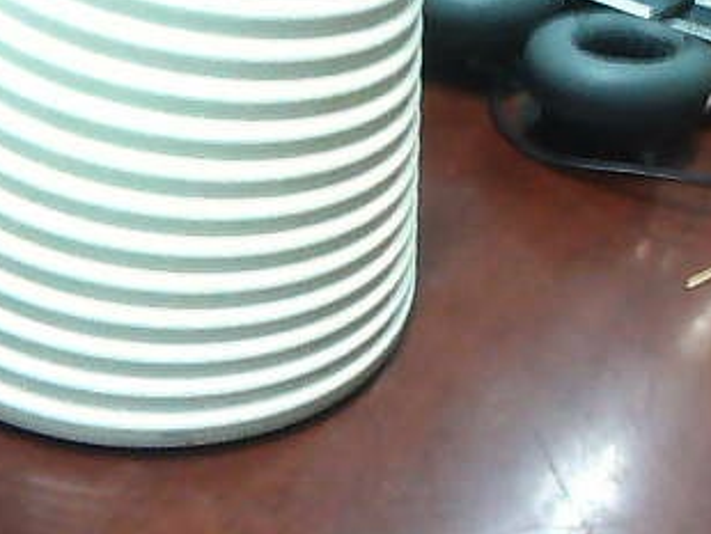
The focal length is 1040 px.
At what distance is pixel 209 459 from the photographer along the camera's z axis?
0.940ft

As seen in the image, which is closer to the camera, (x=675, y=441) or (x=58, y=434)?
(x=58, y=434)

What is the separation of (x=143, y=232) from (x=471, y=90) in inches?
10.05

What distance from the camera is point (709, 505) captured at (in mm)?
311

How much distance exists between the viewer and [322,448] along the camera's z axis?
0.975 feet

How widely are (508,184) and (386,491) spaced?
0.171m

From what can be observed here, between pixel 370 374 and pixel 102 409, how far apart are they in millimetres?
80

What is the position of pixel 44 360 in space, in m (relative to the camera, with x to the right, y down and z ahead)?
(-0.076, 0.023, 0.268)

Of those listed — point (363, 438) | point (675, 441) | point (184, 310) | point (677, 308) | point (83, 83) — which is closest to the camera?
point (83, 83)

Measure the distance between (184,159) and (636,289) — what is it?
0.669 feet

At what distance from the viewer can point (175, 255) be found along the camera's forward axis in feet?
0.847

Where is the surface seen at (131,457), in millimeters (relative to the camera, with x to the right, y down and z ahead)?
(-57, 49, 283)

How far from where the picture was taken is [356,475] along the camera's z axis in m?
0.293

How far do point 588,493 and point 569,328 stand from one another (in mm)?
71

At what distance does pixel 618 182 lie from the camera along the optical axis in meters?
0.442

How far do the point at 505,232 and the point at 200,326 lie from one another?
162 millimetres

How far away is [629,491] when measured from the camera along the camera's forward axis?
0.309 meters

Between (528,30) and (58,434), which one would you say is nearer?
(58,434)

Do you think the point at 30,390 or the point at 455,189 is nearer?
the point at 30,390

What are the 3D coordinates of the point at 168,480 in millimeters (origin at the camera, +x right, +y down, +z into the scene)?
(-48, 54, 280)

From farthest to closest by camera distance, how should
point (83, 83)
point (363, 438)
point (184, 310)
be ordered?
point (363, 438)
point (184, 310)
point (83, 83)

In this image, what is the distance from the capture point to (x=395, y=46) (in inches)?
10.59

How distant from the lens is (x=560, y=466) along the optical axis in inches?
12.26
